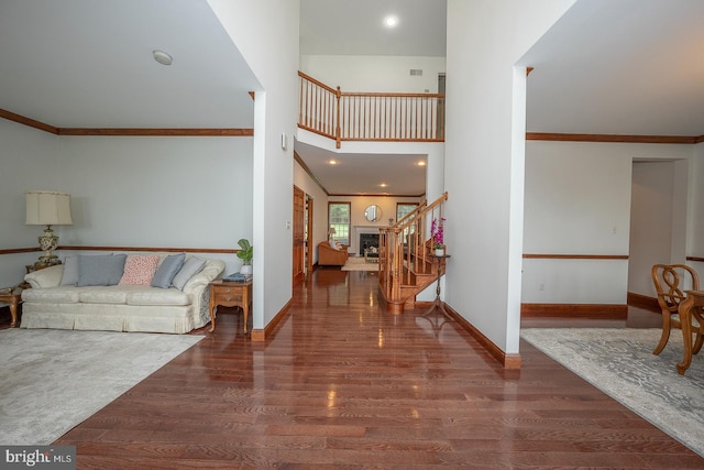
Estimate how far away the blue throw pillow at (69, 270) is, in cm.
368.3
